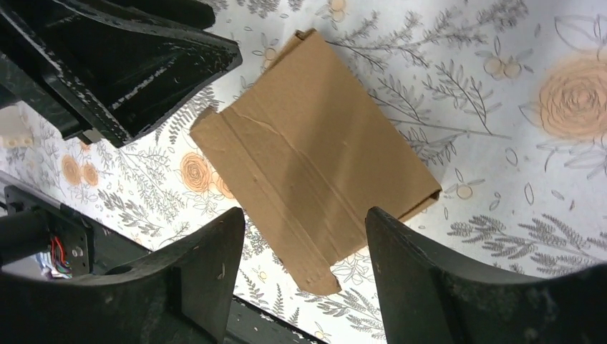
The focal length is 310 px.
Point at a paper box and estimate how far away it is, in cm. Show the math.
Location: (316, 150)
Edges: (250, 215), (380, 111)
Size in pixels = √((380 - 250)² + (215 - 111)²) = 166 px
Real size ≈ 10.7 cm
Distance = focal length × real size / size in pixels = 310 × 10.7 / 166 = 20.0 cm
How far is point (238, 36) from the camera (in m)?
0.24
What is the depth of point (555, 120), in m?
0.17
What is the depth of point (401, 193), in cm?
18.5
